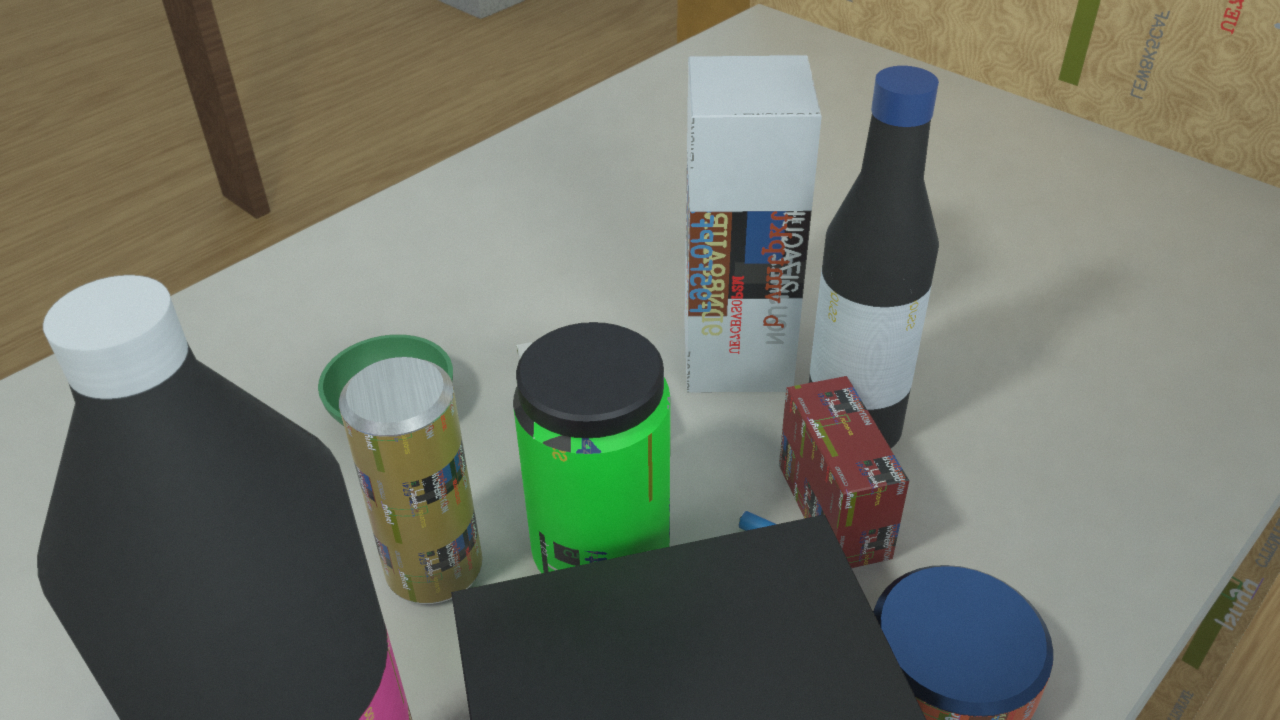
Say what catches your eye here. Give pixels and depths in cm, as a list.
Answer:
- box [747, 218]: 61.8 cm
- bottle [201, 534]: 29.3 cm

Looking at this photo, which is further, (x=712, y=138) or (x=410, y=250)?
(x=410, y=250)

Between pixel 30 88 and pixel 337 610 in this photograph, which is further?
pixel 30 88

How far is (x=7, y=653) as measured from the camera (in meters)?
0.568

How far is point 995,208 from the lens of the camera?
2.819ft

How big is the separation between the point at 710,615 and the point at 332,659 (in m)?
0.209

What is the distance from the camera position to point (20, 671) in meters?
0.560

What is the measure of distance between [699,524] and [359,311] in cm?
30.3

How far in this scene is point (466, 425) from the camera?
2.257 ft

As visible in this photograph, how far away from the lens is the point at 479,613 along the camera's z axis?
50.6 centimetres

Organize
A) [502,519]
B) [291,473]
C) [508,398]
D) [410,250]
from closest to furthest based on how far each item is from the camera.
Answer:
1. [291,473]
2. [502,519]
3. [508,398]
4. [410,250]

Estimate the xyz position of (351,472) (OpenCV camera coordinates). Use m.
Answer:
(-0.172, 0.067, 0.659)

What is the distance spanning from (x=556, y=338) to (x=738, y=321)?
0.162 meters

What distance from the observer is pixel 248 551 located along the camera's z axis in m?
0.300

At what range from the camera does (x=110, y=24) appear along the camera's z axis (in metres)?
2.965

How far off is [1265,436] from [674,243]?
411mm

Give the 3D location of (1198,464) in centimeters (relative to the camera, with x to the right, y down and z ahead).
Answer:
(33.0, 6.2, 65.3)

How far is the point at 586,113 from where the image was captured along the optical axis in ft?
3.223
